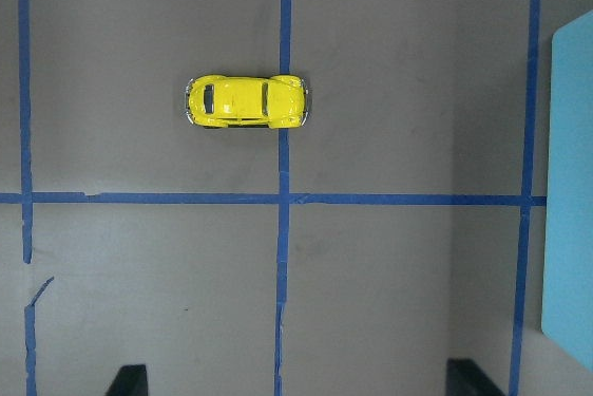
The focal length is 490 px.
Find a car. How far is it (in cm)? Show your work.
Position in the image: (218, 100)
Edge pixels: (185, 101), (308, 101)
Size in pixels = 308 - 185 = 123 px
Actual size ≈ 11.4 cm
Distance from the camera = focal length × actual size / size in pixels = 490 × 11.4 / 123 = 45.4 cm
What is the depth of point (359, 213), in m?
0.477
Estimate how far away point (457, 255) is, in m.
0.483
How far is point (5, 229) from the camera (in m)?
0.471
